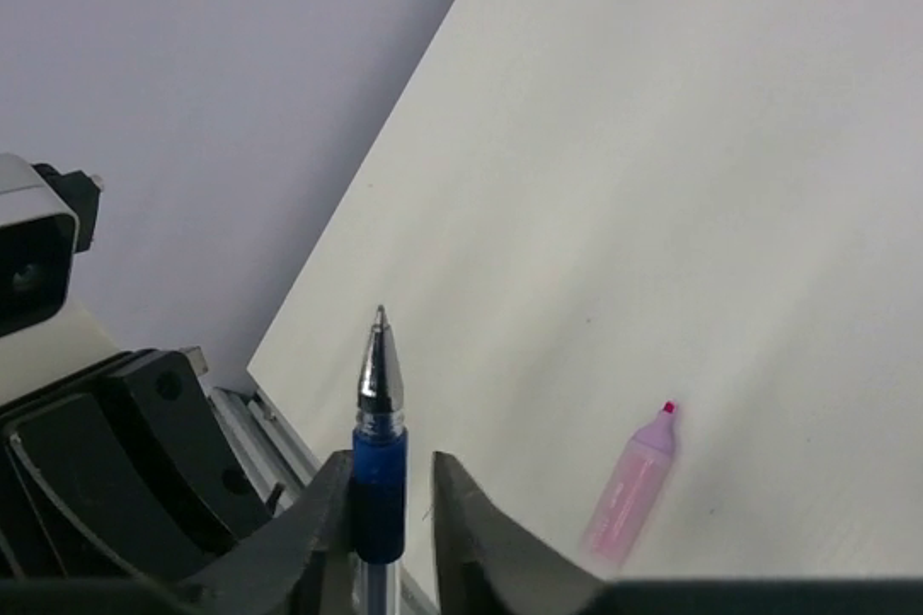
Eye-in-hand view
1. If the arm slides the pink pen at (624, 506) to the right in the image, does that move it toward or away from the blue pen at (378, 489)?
Away from.
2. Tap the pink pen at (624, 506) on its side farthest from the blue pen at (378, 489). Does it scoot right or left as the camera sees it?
Left.
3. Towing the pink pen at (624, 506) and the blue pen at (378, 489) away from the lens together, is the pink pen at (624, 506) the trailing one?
No.
